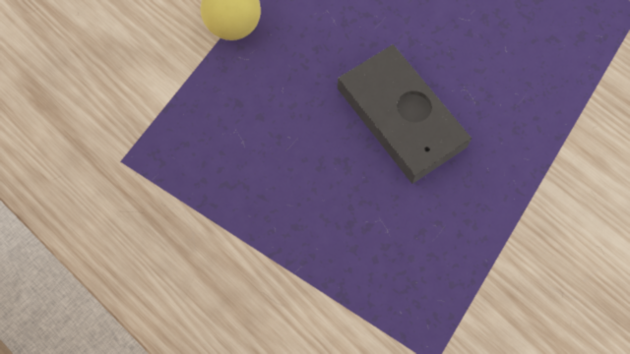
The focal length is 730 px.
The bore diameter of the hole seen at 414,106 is 3.2 cm.
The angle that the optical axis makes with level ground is 69 degrees.
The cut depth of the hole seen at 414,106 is 0.7 cm.
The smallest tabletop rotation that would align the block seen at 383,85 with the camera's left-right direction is 55 degrees.
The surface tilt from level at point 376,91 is 0 degrees.
